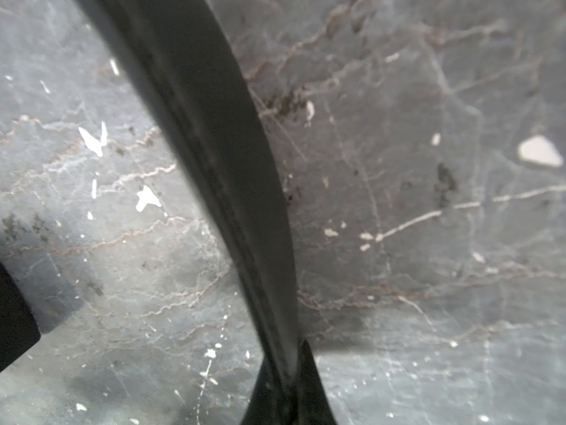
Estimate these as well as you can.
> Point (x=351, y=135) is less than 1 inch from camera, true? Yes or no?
No.
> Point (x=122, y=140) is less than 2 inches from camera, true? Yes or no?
No.
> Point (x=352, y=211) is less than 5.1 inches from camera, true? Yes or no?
Yes.
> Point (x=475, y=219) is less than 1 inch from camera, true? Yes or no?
No.
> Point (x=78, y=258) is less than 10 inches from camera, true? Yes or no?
Yes.
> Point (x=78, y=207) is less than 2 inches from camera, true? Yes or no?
No.
